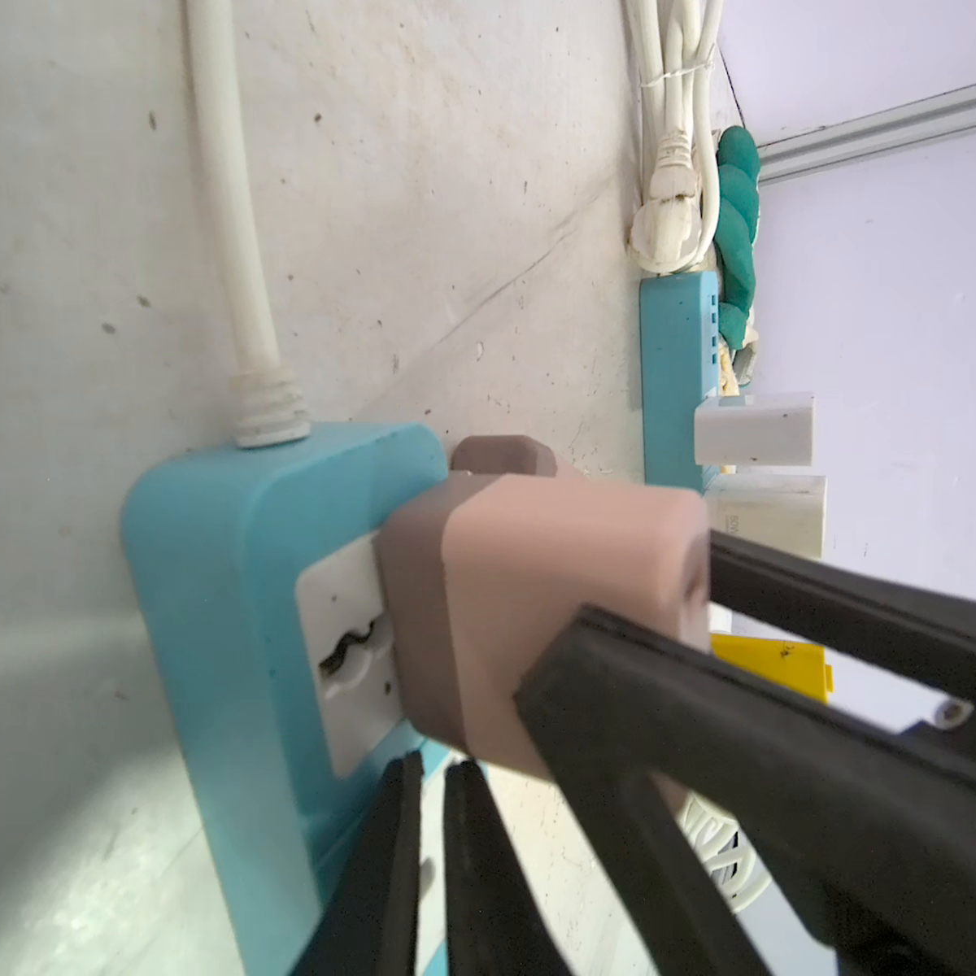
> What's the fingertip-to-target distance if the target is the blue power strip at [233, 516]? (in centimeters)
5.8 cm
